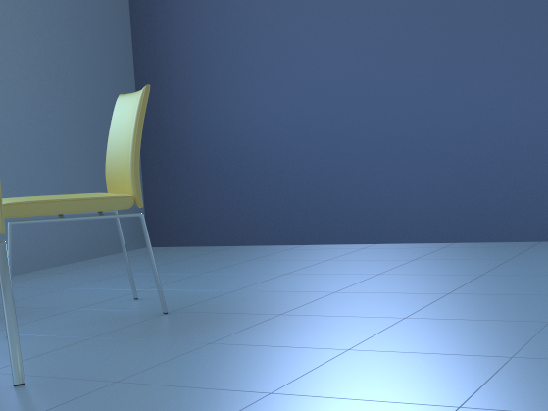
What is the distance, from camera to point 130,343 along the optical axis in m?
2.31

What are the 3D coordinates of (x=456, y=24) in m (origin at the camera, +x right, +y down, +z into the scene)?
(0.81, -0.80, 3.77)

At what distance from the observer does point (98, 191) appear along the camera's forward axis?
4.45 meters

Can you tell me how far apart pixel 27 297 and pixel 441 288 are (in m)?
1.53

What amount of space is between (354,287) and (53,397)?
1273 mm

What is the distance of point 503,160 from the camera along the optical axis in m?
3.73

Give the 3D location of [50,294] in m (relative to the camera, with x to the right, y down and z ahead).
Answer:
(-0.82, 0.33, 3.31)

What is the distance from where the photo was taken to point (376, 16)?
156 inches

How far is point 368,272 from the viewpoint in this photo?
322 centimetres

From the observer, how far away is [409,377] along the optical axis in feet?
5.77

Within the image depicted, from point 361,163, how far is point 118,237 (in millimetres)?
1358

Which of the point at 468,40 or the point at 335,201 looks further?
the point at 335,201

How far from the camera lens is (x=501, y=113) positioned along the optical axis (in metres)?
3.71

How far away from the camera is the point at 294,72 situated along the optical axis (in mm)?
4211

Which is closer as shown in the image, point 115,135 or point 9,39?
point 115,135

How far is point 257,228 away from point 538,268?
68.5 inches

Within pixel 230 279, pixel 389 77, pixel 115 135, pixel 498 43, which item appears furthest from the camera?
pixel 389 77

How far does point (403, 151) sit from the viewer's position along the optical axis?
3.96 metres

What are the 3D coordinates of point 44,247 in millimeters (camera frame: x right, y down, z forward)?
(-1057, 192, 4136)

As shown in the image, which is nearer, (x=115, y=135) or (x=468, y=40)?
(x=115, y=135)

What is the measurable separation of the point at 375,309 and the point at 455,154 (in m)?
1.53

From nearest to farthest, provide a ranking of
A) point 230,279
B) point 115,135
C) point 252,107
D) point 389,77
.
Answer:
point 115,135, point 230,279, point 389,77, point 252,107

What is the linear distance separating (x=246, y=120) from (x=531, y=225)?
1.51 metres
